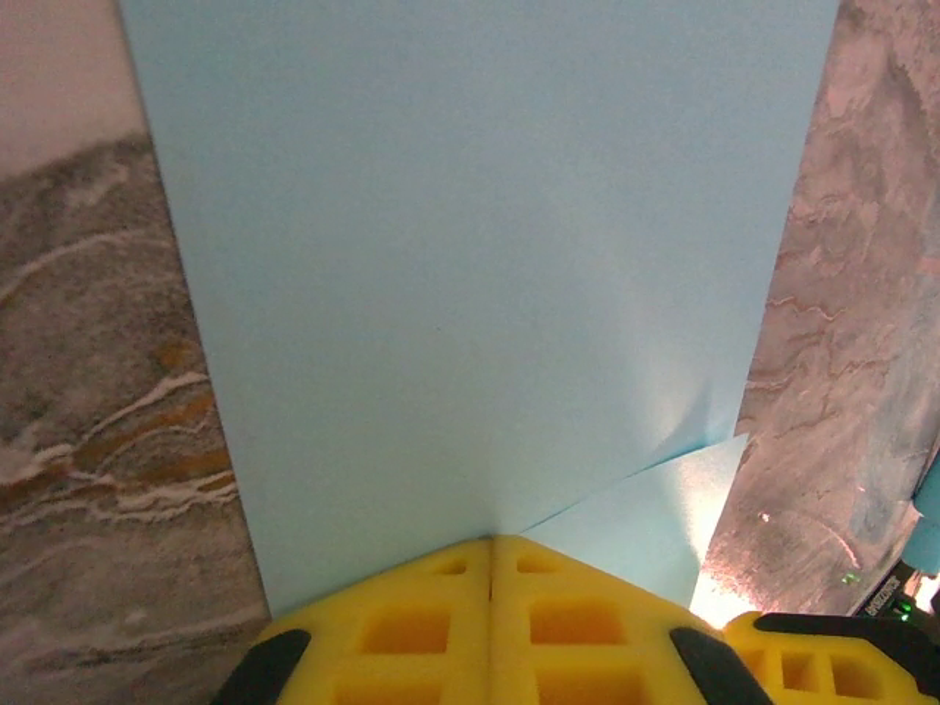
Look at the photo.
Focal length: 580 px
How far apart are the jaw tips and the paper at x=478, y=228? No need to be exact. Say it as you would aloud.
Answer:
Two inches
